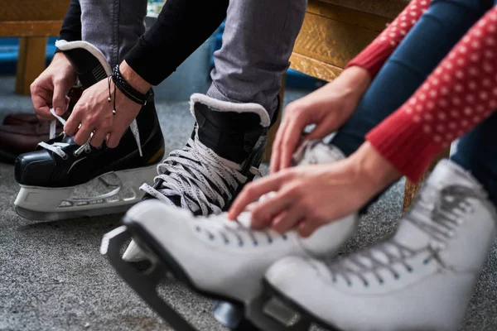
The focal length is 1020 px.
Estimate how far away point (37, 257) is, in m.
1.50
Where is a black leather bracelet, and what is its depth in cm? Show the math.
Pixel: (128, 88)
Edges: (112, 73), (146, 103)
Span in the image = sqrt((146 - 112)^2 + (103 - 73)^2) = 45 px
Physical span ≈ 6.5 cm
Depth = focal length * physical span / span in the image = 1020 * 6.5 / 45 = 147.3 cm
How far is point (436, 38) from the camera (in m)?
1.13
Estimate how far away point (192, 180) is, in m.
1.42
